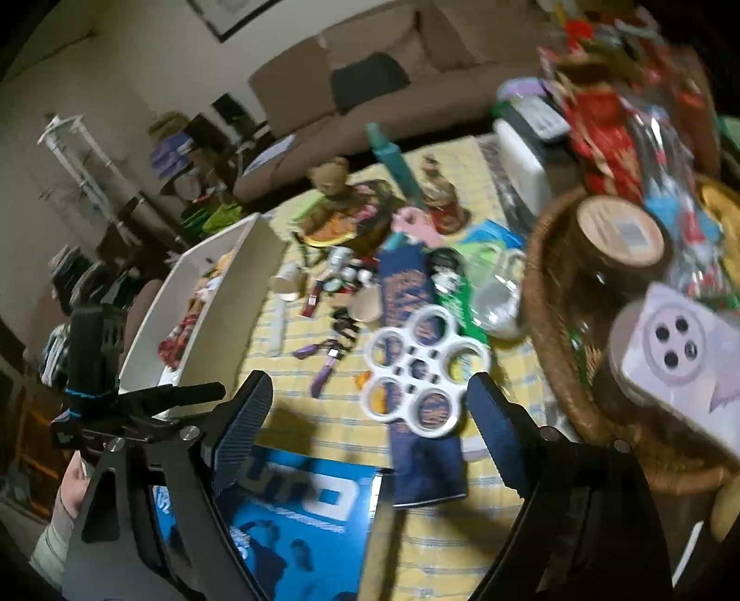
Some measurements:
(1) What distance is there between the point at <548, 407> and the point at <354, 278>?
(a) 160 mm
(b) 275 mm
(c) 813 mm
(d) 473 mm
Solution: (b)
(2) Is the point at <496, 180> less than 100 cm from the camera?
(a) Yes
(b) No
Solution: (a)
